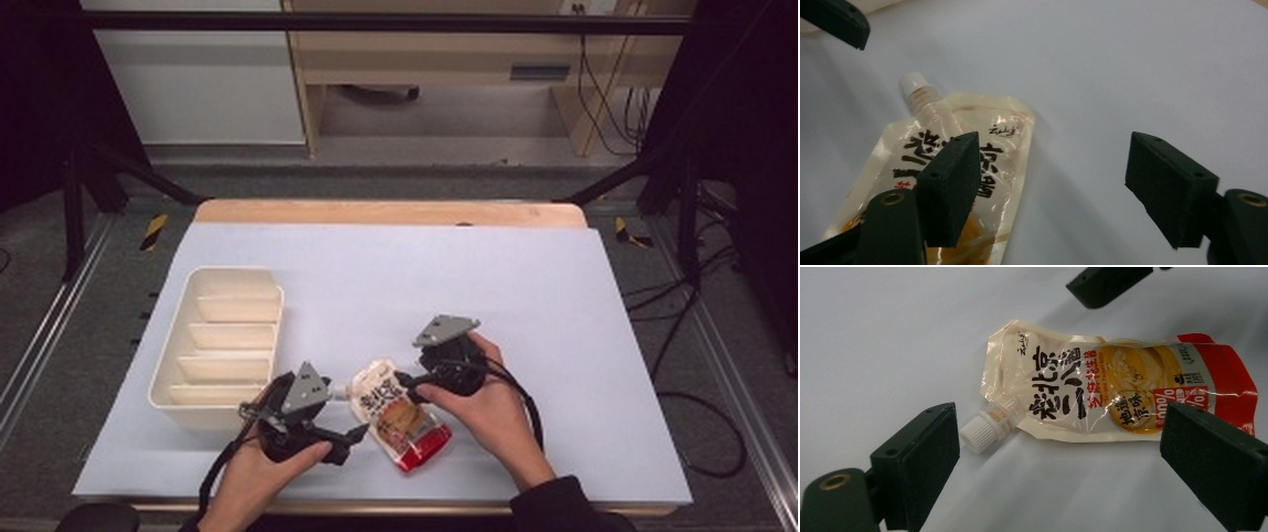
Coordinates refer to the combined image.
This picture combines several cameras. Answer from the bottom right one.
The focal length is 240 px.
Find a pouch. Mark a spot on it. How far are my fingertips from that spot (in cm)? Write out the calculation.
Where the fingertips would meet: pixel (1055, 413), depth ~ 11.2 cm
Pouch: pixel (1108, 392), depth ~ 13.9 cm
Ahead = object depth - fingertip depth = 13.9 - 11.2 = 2.7 cm
Right of the fingertips ~ 3.3 cm
Down from the fingertips ~ -1.1 cm
Straight-line distance = sqrt(ahead**2 + right**2 + down**2) = sqrt(2.7**2 + 3.3**2 + (-1.1)**2) = 4.4 cm
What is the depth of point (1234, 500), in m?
0.064
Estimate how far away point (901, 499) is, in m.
0.065
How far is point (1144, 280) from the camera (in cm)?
23.4
